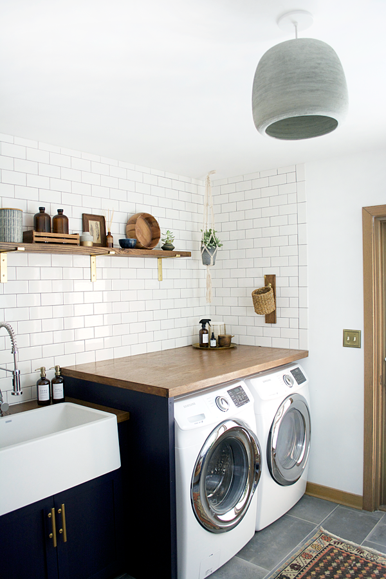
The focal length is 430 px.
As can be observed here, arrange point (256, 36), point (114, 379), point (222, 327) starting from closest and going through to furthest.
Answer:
point (256, 36) → point (114, 379) → point (222, 327)

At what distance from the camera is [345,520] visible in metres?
2.86

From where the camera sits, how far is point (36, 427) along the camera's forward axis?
2.38 meters

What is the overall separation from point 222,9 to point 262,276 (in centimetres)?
231

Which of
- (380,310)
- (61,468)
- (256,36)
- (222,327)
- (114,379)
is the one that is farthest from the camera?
(222,327)

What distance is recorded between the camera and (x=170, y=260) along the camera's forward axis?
353 cm

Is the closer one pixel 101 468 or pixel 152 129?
pixel 101 468

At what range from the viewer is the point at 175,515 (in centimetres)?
214

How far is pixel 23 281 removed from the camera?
2.57 metres

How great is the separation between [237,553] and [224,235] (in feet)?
7.81

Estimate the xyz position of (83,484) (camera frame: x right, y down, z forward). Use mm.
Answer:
(-532, 952, 2098)

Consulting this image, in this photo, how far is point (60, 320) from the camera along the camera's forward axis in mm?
2764

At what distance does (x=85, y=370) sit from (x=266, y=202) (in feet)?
6.42

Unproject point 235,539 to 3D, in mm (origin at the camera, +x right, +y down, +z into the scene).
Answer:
(241, 1406, 2420)

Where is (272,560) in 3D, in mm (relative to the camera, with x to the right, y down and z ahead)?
(451, 1535, 2441)

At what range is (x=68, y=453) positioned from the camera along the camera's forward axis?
6.54 ft

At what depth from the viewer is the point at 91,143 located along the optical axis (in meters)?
2.74

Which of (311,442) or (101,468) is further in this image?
(311,442)

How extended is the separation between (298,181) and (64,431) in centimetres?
246

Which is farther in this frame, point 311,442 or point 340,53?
point 311,442

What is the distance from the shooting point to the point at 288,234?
3.40m

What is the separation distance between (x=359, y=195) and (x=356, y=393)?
1415mm

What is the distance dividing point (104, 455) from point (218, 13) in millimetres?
1979
